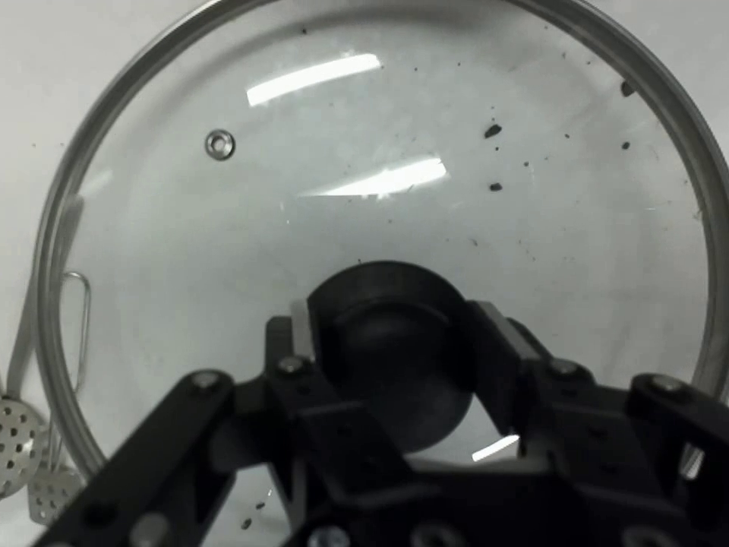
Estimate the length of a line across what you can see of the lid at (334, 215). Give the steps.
Real size ≈ 24.5 cm
Edges: (36, 252), (725, 167)
Apparent size = √((725 − 36)² + (252 − 167)²) = 694 px
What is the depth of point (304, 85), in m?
0.241
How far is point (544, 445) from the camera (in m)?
0.102
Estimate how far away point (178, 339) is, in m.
0.276
